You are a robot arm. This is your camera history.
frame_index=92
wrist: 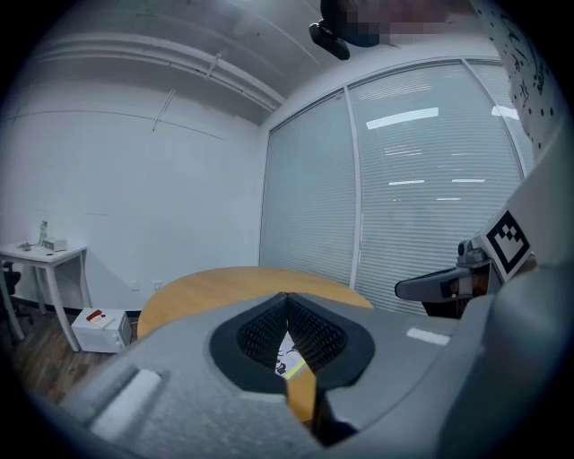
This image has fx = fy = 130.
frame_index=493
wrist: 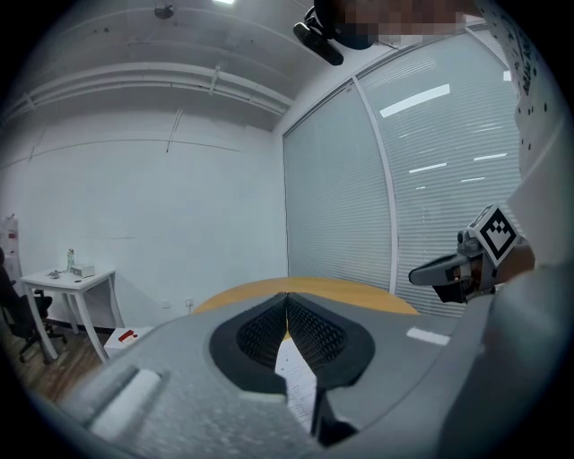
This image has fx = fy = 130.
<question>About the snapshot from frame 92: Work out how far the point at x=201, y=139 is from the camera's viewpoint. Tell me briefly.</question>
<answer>Roughly 52.0 in from the viewpoint.</answer>
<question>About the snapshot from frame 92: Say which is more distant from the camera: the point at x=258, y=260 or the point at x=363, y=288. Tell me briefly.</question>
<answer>The point at x=258, y=260 is further away.</answer>
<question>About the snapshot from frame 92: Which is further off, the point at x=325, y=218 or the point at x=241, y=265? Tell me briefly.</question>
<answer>The point at x=241, y=265 is the farther one.</answer>
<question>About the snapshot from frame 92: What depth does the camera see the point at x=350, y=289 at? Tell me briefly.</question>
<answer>The point at x=350, y=289 sits about 27.9 in away.</answer>
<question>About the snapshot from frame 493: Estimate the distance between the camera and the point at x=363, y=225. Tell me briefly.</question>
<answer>It's 33.4 in away.</answer>
